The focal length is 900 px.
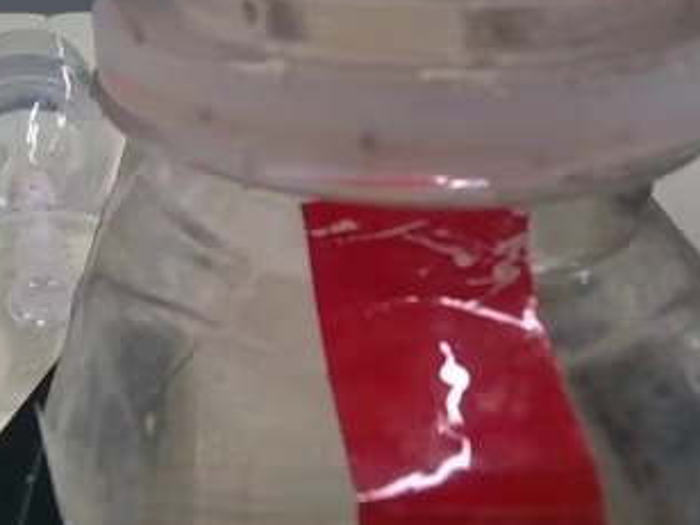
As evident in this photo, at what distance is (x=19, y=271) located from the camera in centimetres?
31.3

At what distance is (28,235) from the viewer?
32.0cm

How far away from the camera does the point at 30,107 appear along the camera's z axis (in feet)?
1.112

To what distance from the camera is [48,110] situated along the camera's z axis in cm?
34.2
